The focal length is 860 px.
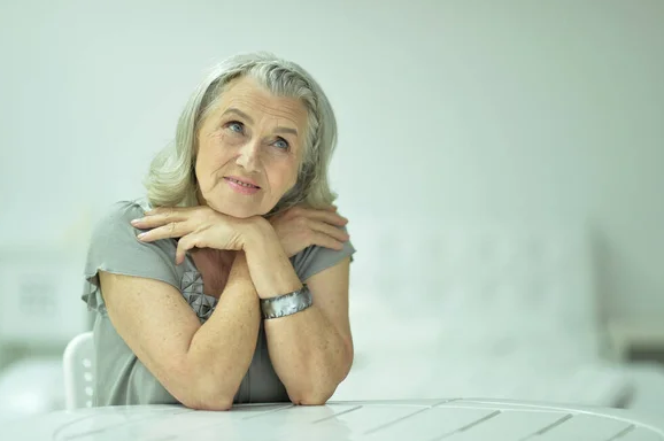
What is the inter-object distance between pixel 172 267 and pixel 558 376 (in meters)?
1.80

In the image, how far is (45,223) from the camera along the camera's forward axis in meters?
3.94

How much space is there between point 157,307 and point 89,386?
1.40 feet

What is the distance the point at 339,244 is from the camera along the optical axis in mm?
1575

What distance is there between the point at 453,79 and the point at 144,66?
1.41 metres

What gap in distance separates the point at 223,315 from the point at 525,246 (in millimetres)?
2570

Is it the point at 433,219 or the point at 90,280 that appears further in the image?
the point at 433,219

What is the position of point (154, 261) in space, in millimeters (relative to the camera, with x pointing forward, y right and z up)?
(1401, -289, -66)

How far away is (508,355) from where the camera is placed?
3172mm

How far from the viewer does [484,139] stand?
391cm

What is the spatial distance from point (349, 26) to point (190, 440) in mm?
3058

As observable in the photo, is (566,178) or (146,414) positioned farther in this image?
(566,178)

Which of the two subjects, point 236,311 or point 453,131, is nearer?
point 236,311

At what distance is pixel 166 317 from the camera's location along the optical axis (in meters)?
1.34

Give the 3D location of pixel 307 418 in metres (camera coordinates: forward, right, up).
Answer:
(1.26, -0.04, -0.29)

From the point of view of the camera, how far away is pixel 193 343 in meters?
1.33

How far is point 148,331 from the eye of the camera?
4.41 ft

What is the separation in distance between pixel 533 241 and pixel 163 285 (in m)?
2.62

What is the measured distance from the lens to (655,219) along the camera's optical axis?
3.93 m

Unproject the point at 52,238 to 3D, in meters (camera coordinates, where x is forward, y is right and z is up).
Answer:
(3.94, -1.28, -0.08)

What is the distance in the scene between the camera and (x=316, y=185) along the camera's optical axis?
1.61 meters
